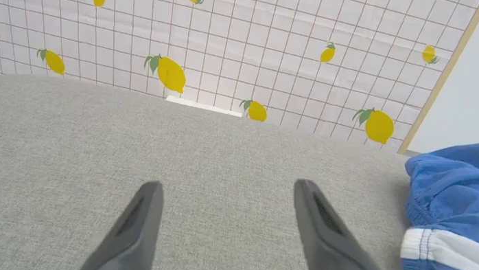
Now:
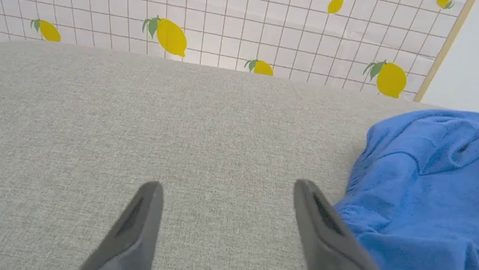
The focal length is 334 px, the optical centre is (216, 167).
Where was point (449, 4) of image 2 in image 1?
[434, 59]
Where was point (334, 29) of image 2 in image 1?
[326, 76]
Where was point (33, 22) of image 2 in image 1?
[39, 52]
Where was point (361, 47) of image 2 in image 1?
[351, 94]
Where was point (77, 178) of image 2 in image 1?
[67, 215]
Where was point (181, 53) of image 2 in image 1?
[179, 90]
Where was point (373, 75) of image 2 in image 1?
[362, 122]
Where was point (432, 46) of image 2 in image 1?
[418, 97]
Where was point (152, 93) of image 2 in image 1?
[145, 134]
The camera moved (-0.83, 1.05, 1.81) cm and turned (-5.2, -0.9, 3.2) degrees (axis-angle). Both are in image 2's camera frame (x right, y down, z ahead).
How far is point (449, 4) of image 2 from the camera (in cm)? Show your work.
Same point in image 1: (434, 59)
Lens distortion: too large to triangulate
Estimated depth ~ 74.6 cm
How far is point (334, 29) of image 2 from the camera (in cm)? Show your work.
Same point in image 1: (326, 76)
Lens distortion: small
With the camera's turn undone = (326, 76) rotated by (5.2, 0.9, -3.2) degrees = (329, 35)
Shift in y = 35 - 29 = 6 px, too small to triangulate
Estimated depth ~ 81.0 cm
